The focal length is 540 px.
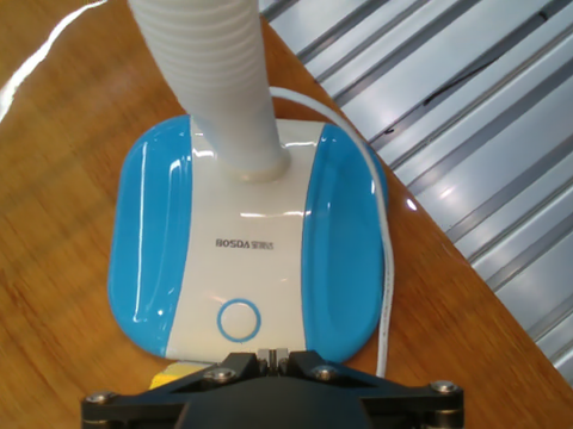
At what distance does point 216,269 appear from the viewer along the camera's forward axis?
0.325 m

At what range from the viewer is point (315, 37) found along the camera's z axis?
379 millimetres

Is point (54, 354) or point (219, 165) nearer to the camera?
point (219, 165)

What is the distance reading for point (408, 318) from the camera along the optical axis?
0.352 m

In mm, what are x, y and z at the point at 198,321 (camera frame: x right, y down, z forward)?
(-53, 64, 324)

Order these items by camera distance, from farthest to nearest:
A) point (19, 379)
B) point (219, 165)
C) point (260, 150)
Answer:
point (19, 379) → point (219, 165) → point (260, 150)

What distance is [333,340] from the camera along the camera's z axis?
328 mm

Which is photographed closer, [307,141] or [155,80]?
[307,141]

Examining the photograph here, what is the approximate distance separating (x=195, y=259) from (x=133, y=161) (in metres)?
0.077

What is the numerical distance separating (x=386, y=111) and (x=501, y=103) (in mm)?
78

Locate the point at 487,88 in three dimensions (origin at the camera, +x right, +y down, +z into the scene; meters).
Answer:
(0.138, -0.086, 0.371)

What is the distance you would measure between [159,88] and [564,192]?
28.3cm

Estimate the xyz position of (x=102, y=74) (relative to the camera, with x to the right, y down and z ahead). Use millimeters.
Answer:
(-129, -98, 377)

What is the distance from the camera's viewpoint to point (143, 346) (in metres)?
0.332

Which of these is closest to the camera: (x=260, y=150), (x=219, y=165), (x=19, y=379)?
(x=260, y=150)

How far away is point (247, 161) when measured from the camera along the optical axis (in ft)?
0.960

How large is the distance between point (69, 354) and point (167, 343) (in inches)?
3.00

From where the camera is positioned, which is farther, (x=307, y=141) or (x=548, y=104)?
(x=548, y=104)

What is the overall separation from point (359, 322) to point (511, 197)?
134 millimetres

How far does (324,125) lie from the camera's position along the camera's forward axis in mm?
346

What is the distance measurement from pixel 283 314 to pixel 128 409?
21.4cm

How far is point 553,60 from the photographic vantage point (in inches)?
14.65

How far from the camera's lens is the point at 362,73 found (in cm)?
37.5
